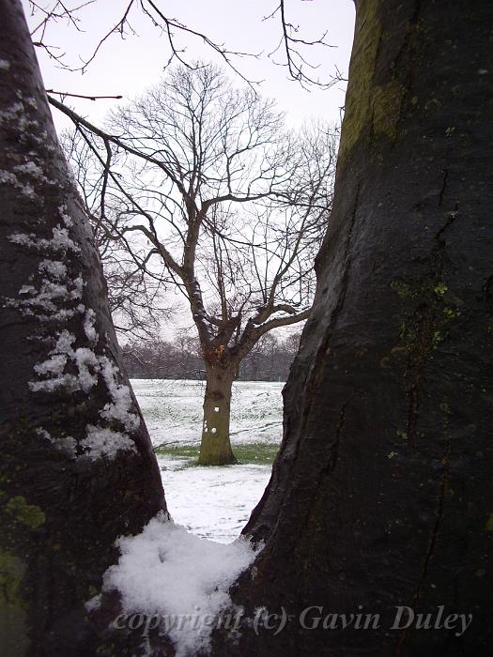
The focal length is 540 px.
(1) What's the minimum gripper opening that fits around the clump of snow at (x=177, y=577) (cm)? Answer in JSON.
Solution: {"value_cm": 20.0}
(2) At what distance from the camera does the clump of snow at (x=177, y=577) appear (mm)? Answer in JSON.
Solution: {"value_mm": 852}
